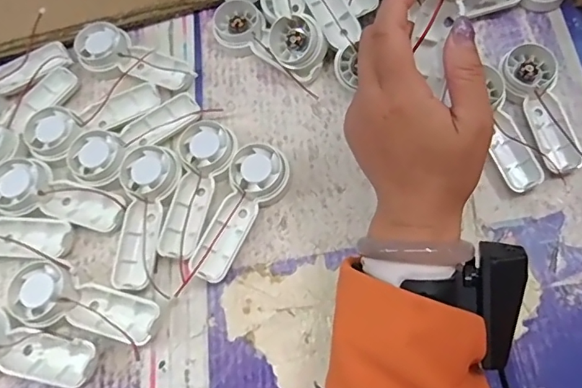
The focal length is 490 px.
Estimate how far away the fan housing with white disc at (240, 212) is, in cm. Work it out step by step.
Edge pixels: (271, 146), (210, 284)
Actual span ≈ 11.8 cm
Span in pixels = sqrt((271 - 210)^2 + (284 - 146)^2) = 151 px
Depth = focal length * actual span / span in pixels = 490 * 11.8 / 151 = 38.3 cm
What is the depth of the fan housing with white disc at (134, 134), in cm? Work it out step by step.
Edge pixels: (71, 178), (188, 92)
Actual span ≈ 12.3 cm
Span in pixels = sqrt((188 - 71)^2 + (178 - 92)^2) = 145 px
Depth = focal length * actual span / span in pixels = 490 * 12.3 / 145 = 41.6 cm
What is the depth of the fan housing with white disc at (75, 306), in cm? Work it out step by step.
Edge pixels: (9, 285), (155, 330)
Actual span ≈ 11.1 cm
Span in pixels = sqrt((155 - 9)^2 + (330 - 285)^2) = 153 px
Depth = focal length * actual span / span in pixels = 490 * 11.1 / 153 = 35.5 cm
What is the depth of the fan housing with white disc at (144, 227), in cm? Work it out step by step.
Edge pixels: (156, 146), (118, 289)
Actual span ≈ 11.5 cm
Span in pixels = sqrt((156 - 118)^2 + (289 - 146)^2) = 148 px
Depth = focal length * actual span / span in pixels = 490 * 11.5 / 148 = 38.1 cm
